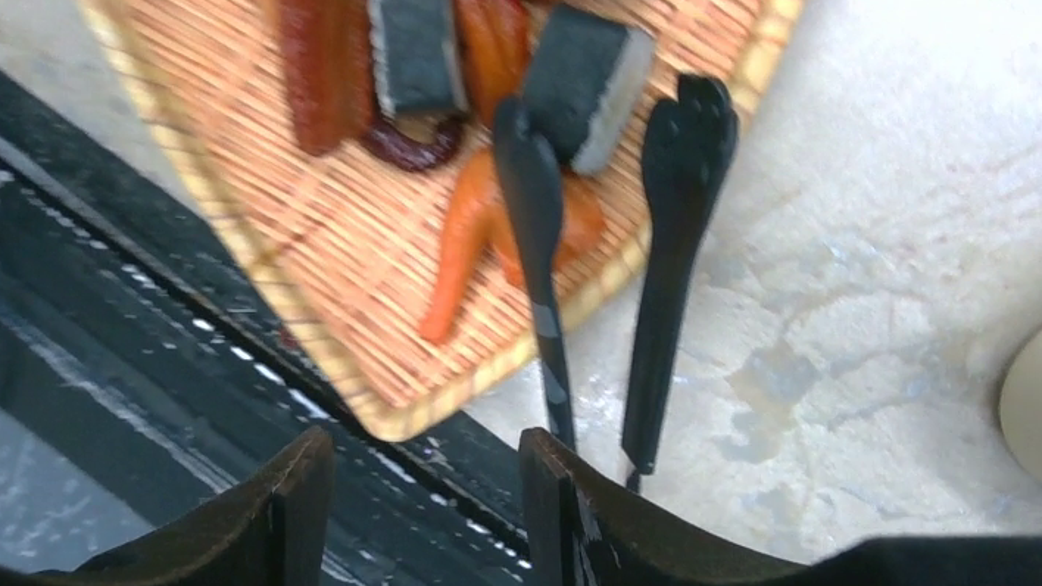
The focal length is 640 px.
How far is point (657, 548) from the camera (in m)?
0.079
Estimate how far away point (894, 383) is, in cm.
22.1
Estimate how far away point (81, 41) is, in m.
0.250
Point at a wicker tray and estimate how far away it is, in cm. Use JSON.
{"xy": [324, 223], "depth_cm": 23.1}
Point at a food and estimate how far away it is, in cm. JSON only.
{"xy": [589, 68], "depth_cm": 16.5}
